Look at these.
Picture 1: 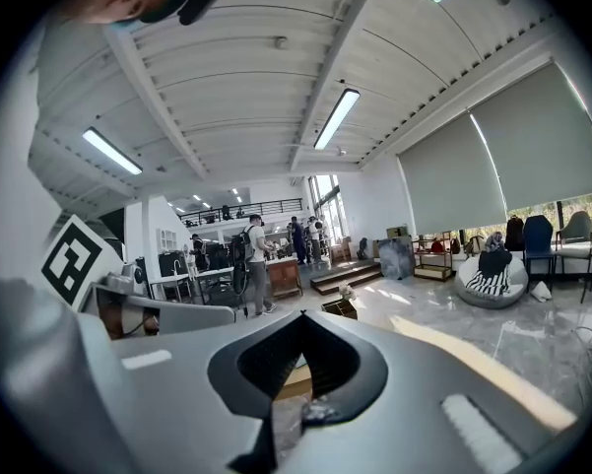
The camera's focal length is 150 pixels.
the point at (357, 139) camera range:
2.45 m
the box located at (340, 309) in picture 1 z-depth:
0.92 m
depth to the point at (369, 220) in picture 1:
3.56 m
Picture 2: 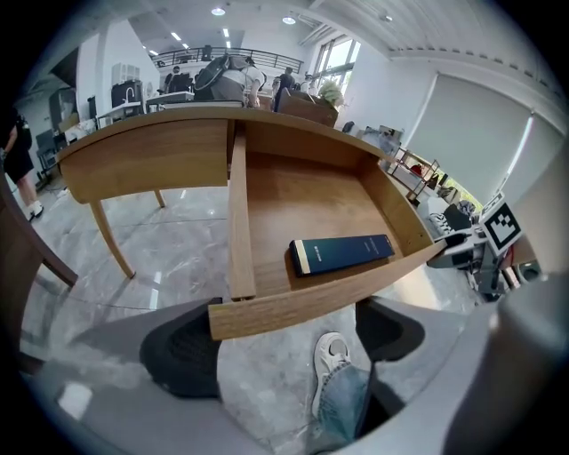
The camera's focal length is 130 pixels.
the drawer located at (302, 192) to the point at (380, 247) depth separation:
0.05 m
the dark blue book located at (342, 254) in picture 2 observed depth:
0.16 m
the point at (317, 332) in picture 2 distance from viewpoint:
0.35 m
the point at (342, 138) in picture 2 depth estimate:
0.19 m
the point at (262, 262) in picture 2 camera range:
0.15 m
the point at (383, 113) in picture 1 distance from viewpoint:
1.74 m
